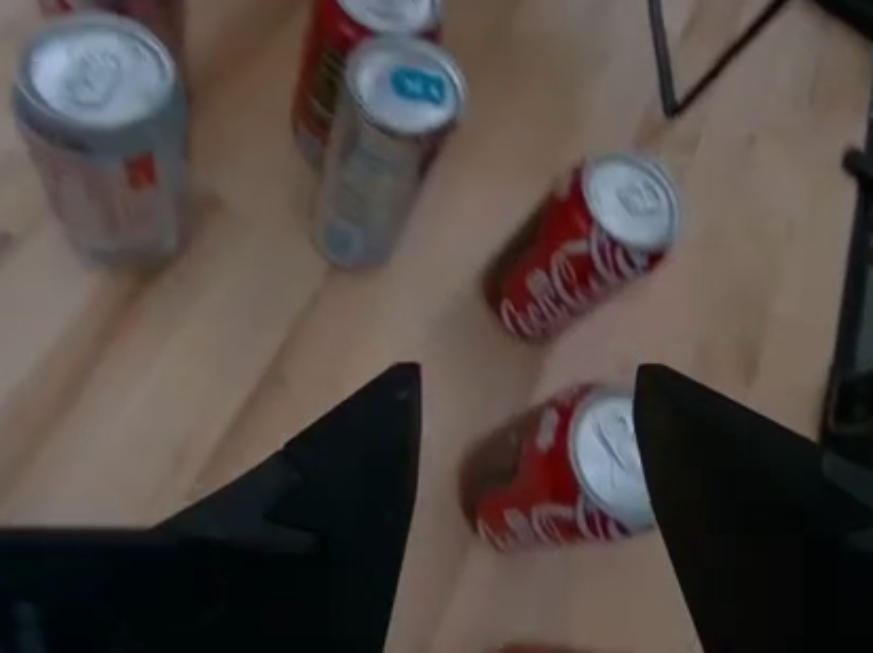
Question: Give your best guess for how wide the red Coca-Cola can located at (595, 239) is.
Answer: 5.6 centimetres

